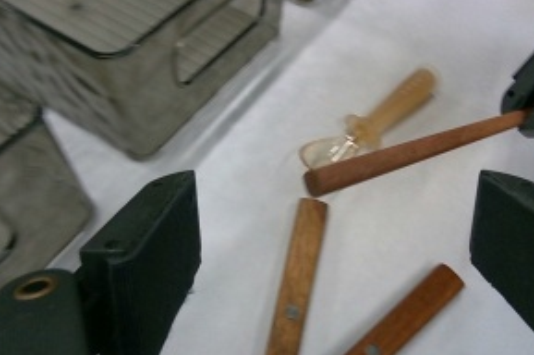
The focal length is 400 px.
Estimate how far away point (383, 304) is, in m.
0.196
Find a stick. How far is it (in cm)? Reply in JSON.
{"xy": [350, 171], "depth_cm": 11.7}
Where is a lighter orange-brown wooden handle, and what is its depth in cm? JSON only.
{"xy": [303, 248], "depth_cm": 19.7}
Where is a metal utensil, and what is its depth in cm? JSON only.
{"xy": [327, 150], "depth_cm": 24.5}
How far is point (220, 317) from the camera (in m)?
0.183
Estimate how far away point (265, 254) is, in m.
0.203
